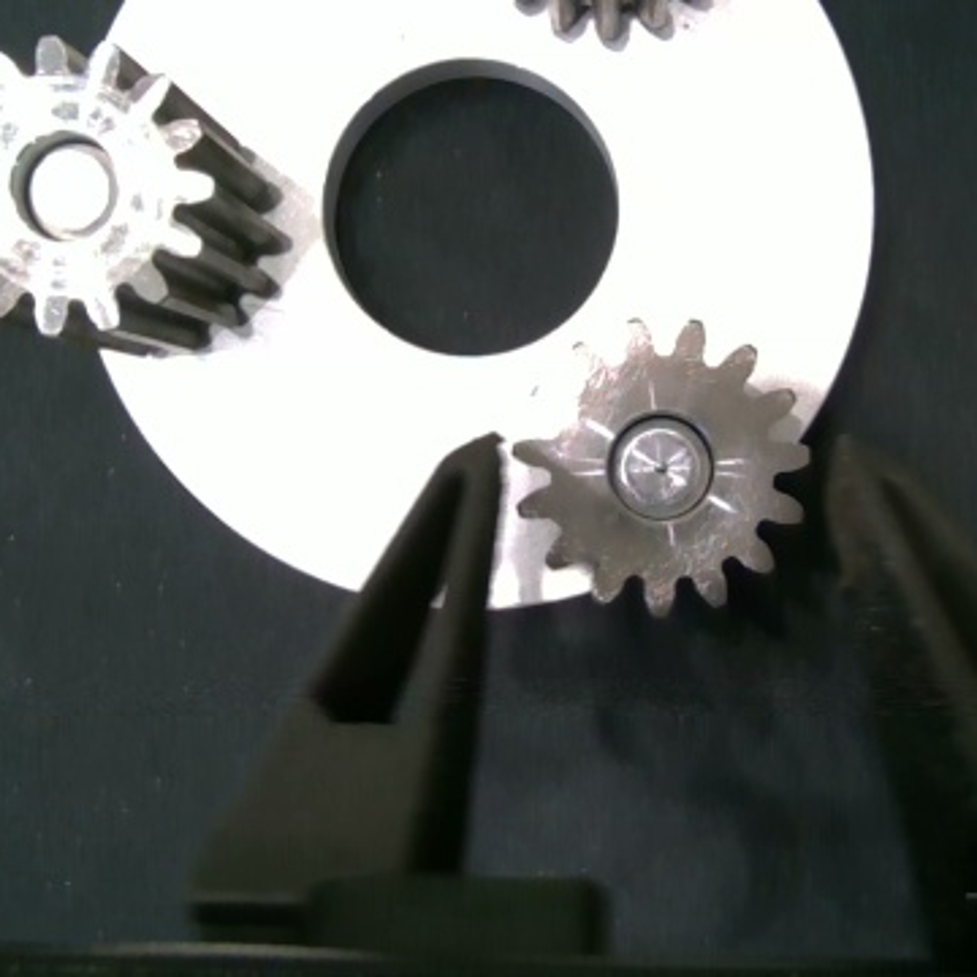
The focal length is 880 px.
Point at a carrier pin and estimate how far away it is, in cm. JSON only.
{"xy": [663, 468], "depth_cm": 12.6}
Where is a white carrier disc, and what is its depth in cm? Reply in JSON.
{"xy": [796, 164], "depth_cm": 15.2}
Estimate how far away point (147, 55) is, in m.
0.150
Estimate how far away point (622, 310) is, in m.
0.153
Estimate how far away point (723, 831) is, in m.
0.161
